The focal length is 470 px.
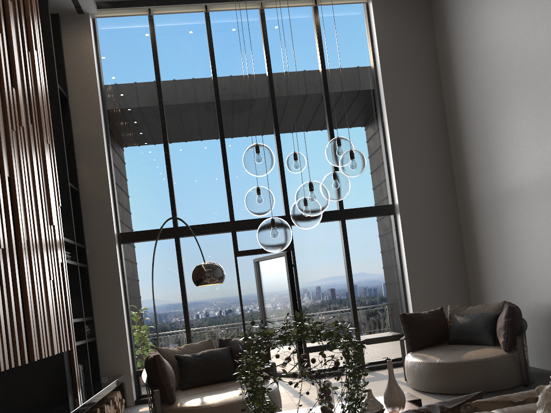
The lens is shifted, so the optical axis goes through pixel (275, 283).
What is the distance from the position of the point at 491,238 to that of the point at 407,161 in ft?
5.77

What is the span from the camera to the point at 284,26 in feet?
24.5

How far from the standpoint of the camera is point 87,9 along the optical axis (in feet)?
22.3

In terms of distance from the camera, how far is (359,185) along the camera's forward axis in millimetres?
7505

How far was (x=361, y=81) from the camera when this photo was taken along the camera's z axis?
7578mm

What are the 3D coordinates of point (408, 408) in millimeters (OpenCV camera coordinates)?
(990, 936, 3500)

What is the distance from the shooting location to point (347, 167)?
3206mm

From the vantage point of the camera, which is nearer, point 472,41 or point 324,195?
point 324,195

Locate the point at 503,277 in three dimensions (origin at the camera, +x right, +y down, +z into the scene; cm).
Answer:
(311, -8, 641)

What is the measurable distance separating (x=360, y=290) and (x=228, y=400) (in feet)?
11.8

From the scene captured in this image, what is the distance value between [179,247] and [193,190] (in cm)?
92

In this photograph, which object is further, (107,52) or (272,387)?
(107,52)

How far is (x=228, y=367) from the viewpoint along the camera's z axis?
210 inches

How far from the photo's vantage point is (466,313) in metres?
6.14

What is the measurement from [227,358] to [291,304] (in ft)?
7.06

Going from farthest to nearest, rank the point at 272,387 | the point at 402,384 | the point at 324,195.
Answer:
the point at 402,384 → the point at 272,387 → the point at 324,195

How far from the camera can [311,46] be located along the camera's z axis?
7.51 m

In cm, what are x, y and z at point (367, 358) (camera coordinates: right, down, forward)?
(144, 119, 739)

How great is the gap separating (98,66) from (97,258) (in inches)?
114

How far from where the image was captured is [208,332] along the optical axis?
7163 millimetres

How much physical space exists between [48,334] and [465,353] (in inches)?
172

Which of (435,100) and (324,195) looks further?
(435,100)

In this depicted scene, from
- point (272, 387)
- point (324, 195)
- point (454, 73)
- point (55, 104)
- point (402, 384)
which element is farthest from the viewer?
point (454, 73)
